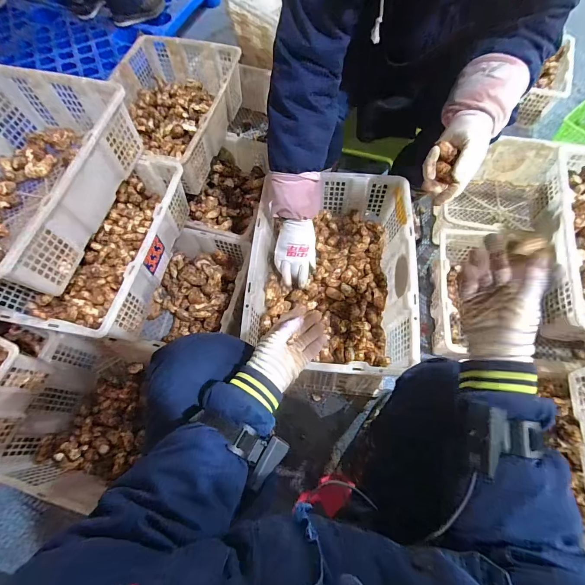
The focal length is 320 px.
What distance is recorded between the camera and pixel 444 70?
717mm

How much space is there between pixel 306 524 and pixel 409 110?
87.2 centimetres

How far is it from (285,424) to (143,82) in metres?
1.222

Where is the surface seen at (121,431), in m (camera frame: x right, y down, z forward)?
(-0.449, 0.364, 0.845)

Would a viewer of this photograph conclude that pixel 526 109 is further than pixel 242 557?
Yes

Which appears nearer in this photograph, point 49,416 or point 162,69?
point 49,416

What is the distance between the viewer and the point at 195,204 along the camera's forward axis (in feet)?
3.692

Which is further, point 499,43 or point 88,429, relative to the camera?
point 88,429

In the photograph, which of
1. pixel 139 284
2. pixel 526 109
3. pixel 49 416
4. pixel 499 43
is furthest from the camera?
pixel 526 109

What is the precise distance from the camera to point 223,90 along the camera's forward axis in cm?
97.1

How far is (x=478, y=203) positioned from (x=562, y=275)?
0.502 metres

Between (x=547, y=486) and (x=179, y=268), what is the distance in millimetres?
983

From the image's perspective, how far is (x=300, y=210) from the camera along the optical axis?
700 millimetres

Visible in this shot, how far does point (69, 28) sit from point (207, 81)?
0.941m

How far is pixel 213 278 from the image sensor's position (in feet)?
3.267

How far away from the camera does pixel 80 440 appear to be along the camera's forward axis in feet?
2.848

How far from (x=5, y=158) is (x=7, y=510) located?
0.927m

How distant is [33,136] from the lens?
879mm

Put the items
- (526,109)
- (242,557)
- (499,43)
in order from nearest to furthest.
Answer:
(242,557), (499,43), (526,109)

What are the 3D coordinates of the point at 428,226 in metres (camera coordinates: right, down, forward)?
(0.477, -0.231, 1.128)

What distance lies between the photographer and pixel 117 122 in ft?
2.446

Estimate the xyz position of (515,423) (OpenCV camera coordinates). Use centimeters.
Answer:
(23.1, 13.6, 33.4)

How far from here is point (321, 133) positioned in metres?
0.655
